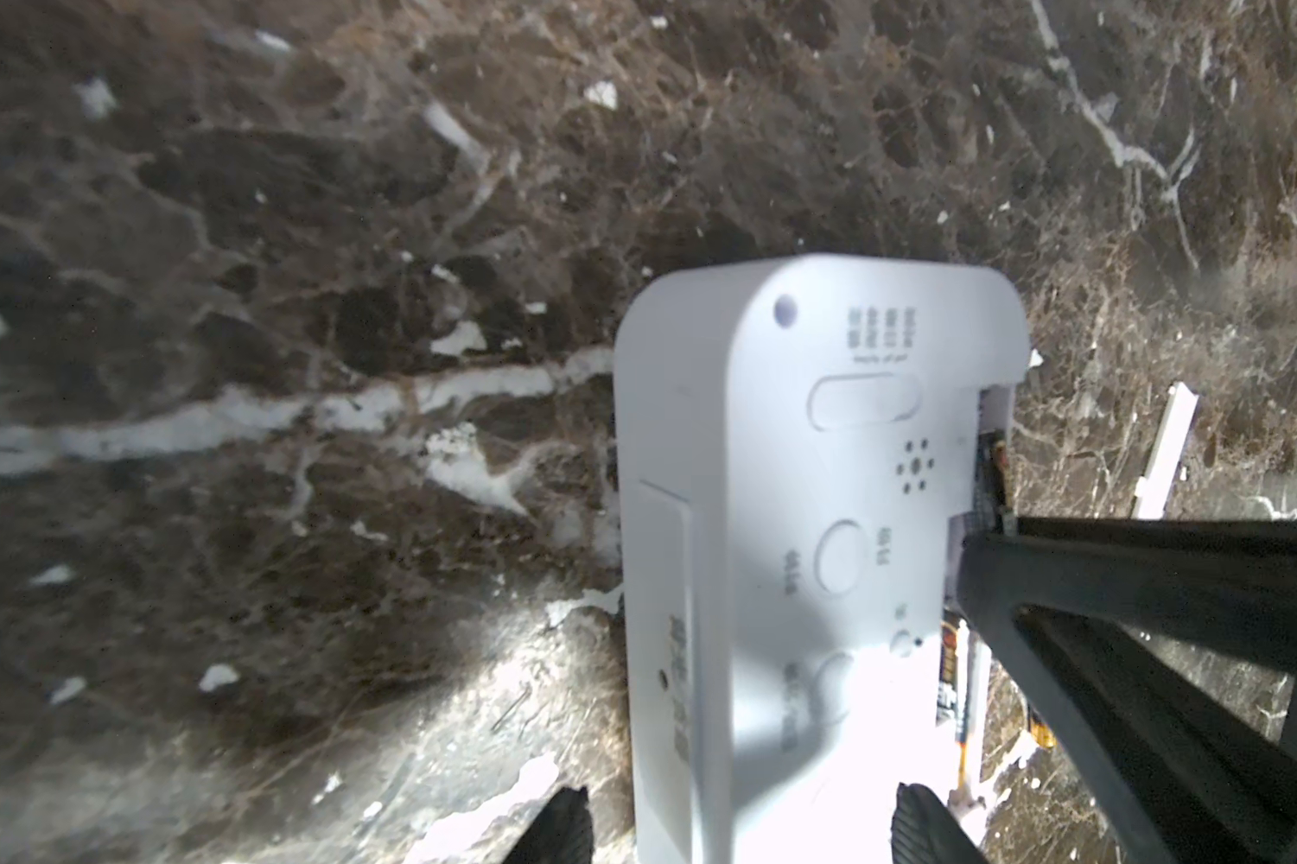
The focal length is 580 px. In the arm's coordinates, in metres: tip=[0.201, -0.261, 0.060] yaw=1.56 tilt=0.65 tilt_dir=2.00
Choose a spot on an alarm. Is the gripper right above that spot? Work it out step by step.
Alarm: pixel (798, 533)
Spot straight below the gripper: (720, 797)
Gap right in the image ≈ 0.012 m
Gap up in the image ≈ 0.042 m
Image right, in the arm's axes = (cos(yaw), sin(yaw)) = (cos(1.56), sin(1.56)) = (0.011, 1.000)
Image up, in the arm's axes = (-sin(yaw), cos(yaw)) = (-1.000, 0.011)
Move = gap right × image right + gap up × image up = 0.012 × (0.011, 1.000) + 0.042 × (-1.000, 0.011) = (-0.042, 0.012) m
Target = tip + move = (0.201, -0.261) + (-0.042, 0.012) = (0.159, -0.249) m
Length of the move = √((-0.042)² + 0.012²) = 0.044 m
Lined up (within 0.02 m)? 0.044 ≥ 0.02, so no
